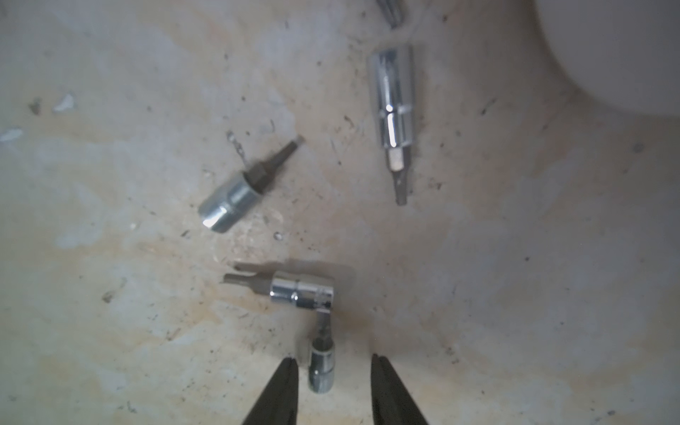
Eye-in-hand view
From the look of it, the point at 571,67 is 7 cm from the camera.
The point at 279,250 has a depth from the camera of 8 cm.
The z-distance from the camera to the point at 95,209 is 8 cm.
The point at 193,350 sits 10 cm from the camera.
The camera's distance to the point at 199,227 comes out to 8 cm.
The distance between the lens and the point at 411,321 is 9 cm.
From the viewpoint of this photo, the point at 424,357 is 10 cm away.
